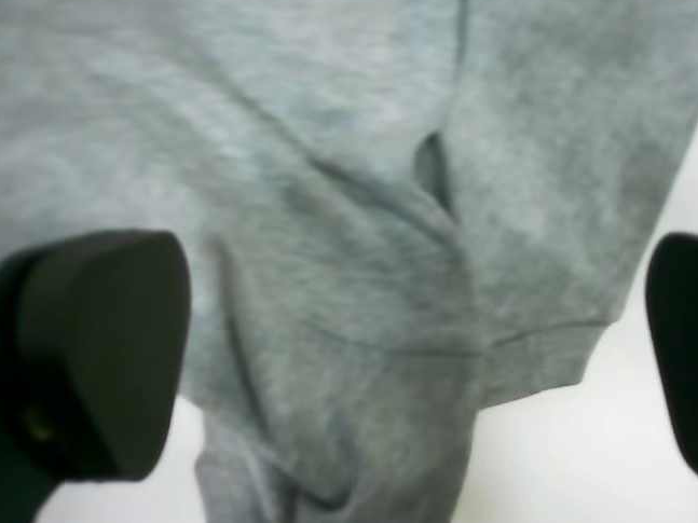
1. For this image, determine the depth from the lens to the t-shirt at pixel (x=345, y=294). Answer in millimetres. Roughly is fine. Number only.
216
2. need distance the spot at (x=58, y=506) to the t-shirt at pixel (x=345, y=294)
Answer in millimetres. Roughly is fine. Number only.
127
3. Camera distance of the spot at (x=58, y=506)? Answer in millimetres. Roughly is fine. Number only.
216
